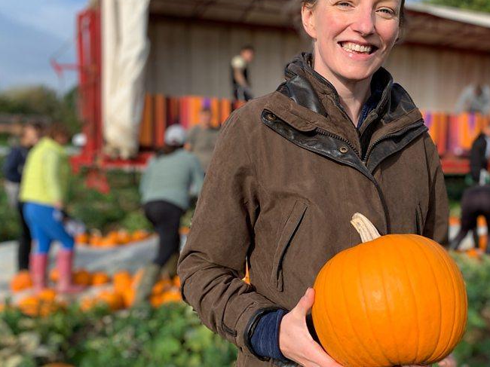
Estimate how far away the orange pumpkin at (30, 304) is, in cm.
373.6
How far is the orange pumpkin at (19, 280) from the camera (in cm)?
503.1
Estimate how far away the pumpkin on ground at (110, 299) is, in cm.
429.7
